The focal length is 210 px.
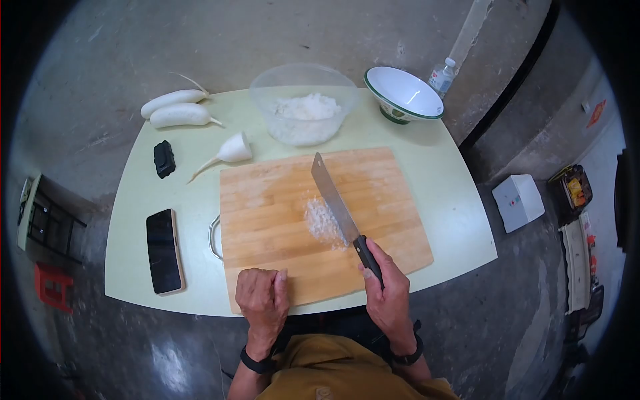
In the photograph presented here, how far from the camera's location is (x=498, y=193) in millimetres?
1303

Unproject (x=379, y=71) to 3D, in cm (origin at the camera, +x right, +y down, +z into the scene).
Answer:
(18.3, -38.9, 50.9)

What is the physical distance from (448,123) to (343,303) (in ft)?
2.588

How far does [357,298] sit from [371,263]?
94 millimetres

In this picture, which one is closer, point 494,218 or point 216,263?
point 216,263

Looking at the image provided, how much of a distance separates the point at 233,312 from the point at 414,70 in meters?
0.785

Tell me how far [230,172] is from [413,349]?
17.71 inches

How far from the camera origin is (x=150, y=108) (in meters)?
0.417

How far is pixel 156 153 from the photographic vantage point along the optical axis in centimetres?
38.2

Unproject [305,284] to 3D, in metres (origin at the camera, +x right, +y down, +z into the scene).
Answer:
(-0.020, 0.135, 0.312)

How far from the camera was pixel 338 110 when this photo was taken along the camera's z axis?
45.7cm

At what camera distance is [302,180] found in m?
0.386

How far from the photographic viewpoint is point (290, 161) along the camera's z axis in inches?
15.77

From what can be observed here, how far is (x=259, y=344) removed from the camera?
247mm

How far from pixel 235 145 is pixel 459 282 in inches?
56.06

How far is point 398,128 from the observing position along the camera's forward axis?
516 mm

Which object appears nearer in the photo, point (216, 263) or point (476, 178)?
point (216, 263)

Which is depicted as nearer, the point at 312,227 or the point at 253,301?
the point at 253,301

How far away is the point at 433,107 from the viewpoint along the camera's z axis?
1.521ft

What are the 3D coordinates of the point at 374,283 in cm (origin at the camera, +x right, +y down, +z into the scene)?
(7.4, 10.9, 24.9)

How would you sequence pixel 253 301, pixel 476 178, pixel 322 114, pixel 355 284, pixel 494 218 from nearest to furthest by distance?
pixel 253 301 < pixel 355 284 < pixel 322 114 < pixel 494 218 < pixel 476 178

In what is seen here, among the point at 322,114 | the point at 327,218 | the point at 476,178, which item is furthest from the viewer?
the point at 476,178

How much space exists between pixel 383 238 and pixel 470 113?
712 millimetres
